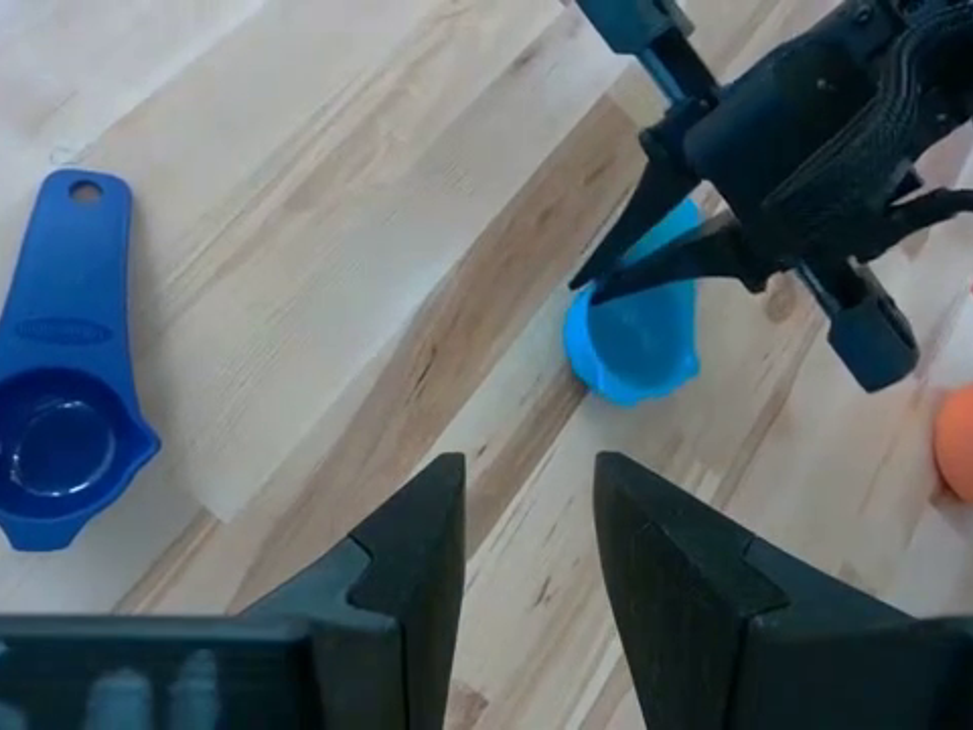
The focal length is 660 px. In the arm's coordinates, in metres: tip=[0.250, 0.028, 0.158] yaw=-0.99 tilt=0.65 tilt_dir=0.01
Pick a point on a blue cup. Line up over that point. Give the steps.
Blue cup: pixel (45, 396)
Spot straight below the gripper: (347, 491)
Gap right in the picture ≈ -0.106 m
Gap up in the picture ≈ 0.031 m
Picture right, in the arm's axes = (cos(yaw), sin(yaw)) = (cos(-0.99), sin(-0.99)) = (0.549, -0.836)
Picture up, in the arm's axes = (-sin(yaw), cos(yaw)) = (0.836, 0.549)
Move = gap right * picture right + gap up * picture up = -0.106 * (0.549, -0.836) + 0.031 * (0.836, 0.549) = (-0.032, 0.106) m
New position = tip + move = (0.250, 0.028) + (-0.032, 0.106) = (0.218, 0.134) m
Distance to move = sqrt((-0.032)^2 + 0.106^2) = 0.111 m
Lined up before moving (within 0.02 m)? 0.111 >= 0.02, so no
